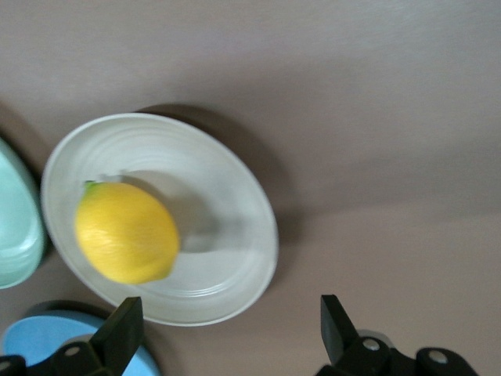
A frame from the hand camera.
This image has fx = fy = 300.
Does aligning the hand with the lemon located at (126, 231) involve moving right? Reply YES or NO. NO
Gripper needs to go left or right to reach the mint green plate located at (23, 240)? My answer: left.
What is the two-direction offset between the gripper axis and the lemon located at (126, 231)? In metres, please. Shift 0.080 metres to the left and 0.023 metres up.
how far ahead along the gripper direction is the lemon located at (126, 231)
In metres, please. The lemon located at (126, 231): 0.059 metres.
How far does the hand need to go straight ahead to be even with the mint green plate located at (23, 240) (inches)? It's 5.0 inches.
